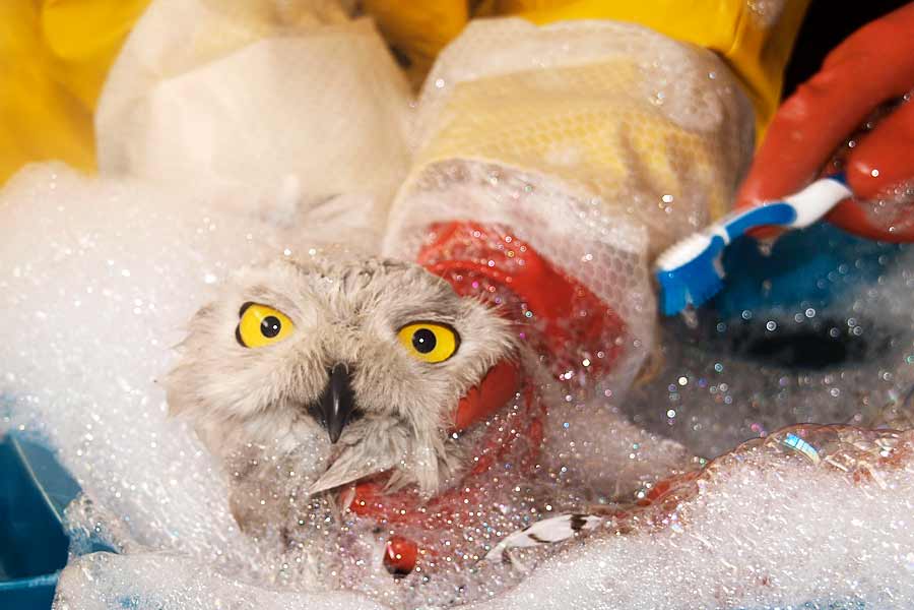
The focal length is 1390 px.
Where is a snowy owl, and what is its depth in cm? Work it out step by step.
Position in the image: (340, 368)
Opposite edges: (179, 365), (514, 359)
Span in the image = sqrt((514 - 179)**2 + (365 - 359)**2) = 335 px
Physical span ~ 11.1 cm
Distance from the camera = focal length * physical span / span in the image = 1390 * 11.1 / 335 = 46.1 cm
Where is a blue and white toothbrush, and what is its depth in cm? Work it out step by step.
Position in the image: (707, 245)
Opposite edges: (660, 288), (843, 176)
Span in the image = sqrt((843 - 660)**2 + (288 - 176)**2) = 215 px
Physical span ~ 9.0 cm
Distance from the camera = focal length * physical span / span in the image = 1390 * 9.0 / 215 = 58.2 cm
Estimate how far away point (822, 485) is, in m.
0.478
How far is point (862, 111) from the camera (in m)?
0.622
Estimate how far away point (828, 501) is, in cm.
47.5
